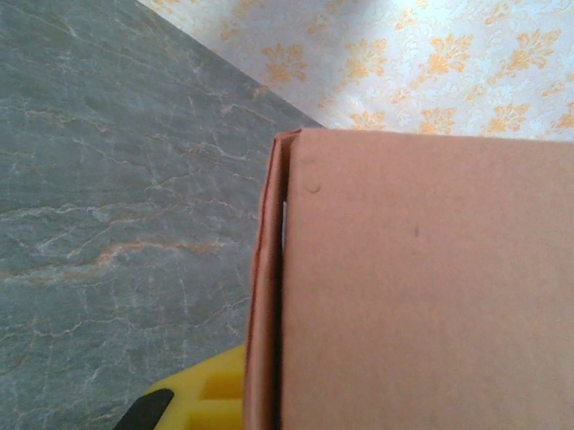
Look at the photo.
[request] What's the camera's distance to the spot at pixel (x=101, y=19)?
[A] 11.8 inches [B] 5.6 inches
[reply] [A] 11.8 inches
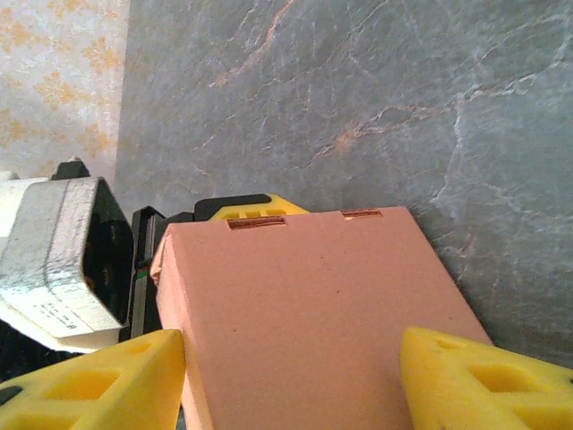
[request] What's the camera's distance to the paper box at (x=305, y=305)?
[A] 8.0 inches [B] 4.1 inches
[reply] [B] 4.1 inches
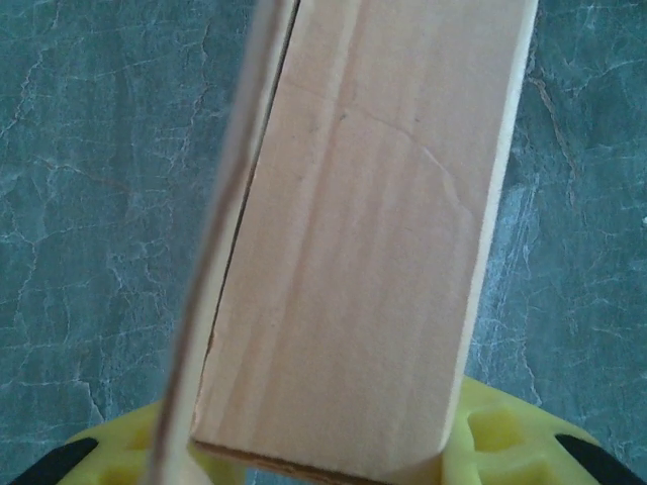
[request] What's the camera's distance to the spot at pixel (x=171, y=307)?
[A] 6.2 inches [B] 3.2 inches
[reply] [A] 6.2 inches
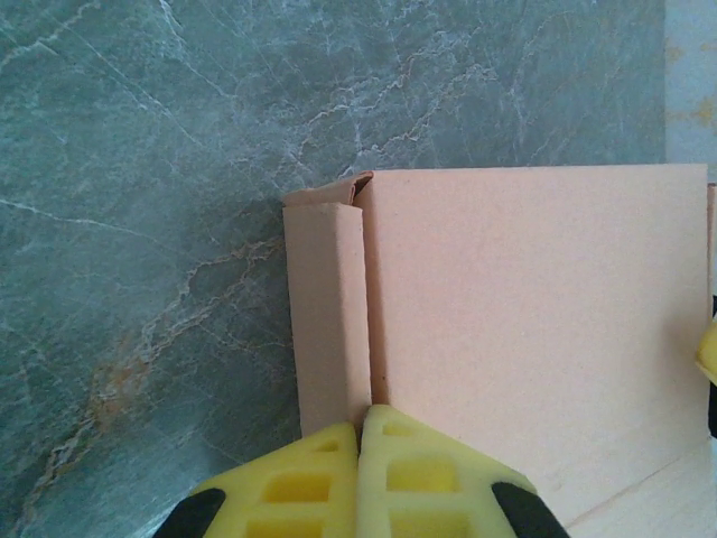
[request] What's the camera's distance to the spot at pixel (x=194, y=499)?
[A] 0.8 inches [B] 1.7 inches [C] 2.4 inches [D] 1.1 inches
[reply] [C] 2.4 inches
